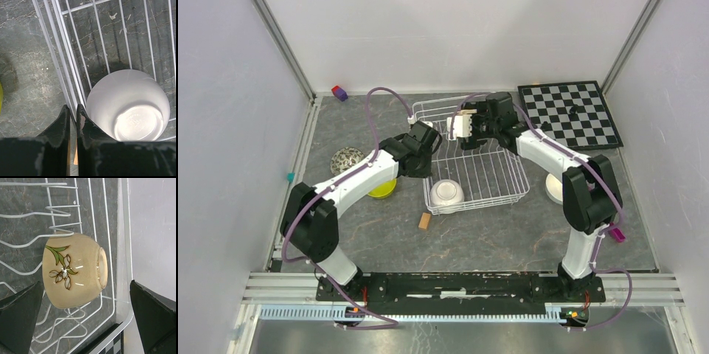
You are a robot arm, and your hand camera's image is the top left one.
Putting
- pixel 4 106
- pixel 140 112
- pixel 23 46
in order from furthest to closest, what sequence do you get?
pixel 4 106 → pixel 23 46 → pixel 140 112

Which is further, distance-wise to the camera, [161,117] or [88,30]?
[88,30]

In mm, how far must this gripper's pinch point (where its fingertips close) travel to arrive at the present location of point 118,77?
76

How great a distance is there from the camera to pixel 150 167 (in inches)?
1.23

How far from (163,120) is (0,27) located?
0.239 meters

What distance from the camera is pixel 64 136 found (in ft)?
0.258

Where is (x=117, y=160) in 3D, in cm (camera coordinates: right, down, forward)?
(0.6, 1.4, 3.2)

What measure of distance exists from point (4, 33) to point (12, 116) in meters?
0.127

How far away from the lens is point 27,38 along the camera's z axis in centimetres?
21.6

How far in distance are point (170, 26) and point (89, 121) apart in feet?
0.675

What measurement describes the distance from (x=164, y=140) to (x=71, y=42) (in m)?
0.240

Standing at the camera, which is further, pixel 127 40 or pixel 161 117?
pixel 127 40

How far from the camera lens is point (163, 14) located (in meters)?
0.227

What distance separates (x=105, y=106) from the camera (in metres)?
0.185

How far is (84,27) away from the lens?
22.1 cm

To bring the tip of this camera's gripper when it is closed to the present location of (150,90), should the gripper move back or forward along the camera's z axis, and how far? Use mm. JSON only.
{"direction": "forward", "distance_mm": 32}

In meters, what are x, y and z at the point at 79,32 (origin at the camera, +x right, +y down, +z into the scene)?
(-0.012, -0.077, 0.222)

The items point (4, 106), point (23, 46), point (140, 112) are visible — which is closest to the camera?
point (140, 112)

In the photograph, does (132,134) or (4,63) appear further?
(4,63)

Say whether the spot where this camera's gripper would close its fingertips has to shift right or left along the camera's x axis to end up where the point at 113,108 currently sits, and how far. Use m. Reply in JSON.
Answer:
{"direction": "right", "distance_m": 0.041}

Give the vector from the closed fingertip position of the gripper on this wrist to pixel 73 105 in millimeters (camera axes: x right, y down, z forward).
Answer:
(-11, 9, 107)

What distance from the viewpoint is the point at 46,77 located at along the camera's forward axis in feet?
0.776

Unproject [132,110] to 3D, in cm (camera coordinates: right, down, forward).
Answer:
(4.7, 2.4, 17.5)

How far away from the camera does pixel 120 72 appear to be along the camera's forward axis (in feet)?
0.672

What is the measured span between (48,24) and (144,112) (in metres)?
0.167

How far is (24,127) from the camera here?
0.847 feet

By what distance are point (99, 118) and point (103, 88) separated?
36mm
